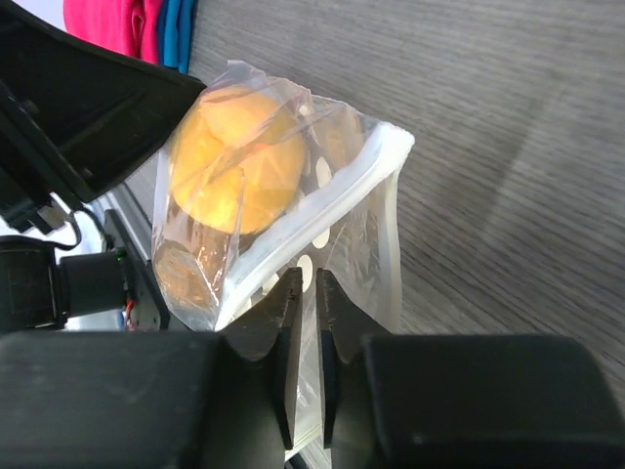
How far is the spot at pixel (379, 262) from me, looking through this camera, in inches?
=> The spot at pixel (379, 262) sits about 5.8 in away.
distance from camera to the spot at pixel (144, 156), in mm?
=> Roughly 169 mm.
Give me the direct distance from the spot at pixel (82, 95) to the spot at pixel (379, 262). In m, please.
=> Estimated: 0.132 m.
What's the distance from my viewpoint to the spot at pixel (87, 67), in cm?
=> That's 14.6 cm.
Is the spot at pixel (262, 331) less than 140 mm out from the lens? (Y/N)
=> Y.
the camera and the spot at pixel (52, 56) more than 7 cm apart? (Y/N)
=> Y.
